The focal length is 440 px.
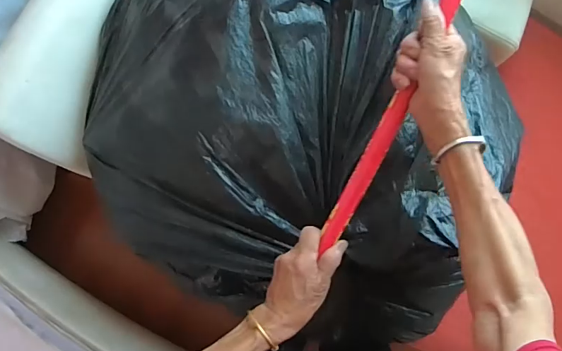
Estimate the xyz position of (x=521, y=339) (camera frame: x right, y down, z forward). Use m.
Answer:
(0.187, 0.141, 0.297)

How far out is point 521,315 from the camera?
12.53 inches

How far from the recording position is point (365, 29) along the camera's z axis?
62.8 centimetres

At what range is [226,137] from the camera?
63.9cm

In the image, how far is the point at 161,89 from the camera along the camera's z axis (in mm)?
668

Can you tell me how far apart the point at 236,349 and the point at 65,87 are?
1.824 feet

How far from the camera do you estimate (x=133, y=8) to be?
0.70 meters

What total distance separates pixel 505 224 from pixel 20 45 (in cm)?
78.4

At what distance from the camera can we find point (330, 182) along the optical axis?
660mm

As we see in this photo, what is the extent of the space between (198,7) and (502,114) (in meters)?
0.52

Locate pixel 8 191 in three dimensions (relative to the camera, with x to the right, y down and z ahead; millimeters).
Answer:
(-671, 70, 939)

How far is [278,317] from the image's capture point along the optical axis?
18.52 inches

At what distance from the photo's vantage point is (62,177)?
1145mm

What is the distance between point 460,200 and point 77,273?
112.3 cm

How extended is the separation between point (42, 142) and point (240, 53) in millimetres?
402

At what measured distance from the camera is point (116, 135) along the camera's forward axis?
0.72 m

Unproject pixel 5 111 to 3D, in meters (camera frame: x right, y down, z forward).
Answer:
(-0.485, -0.089, 0.657)

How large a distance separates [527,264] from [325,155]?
370 mm
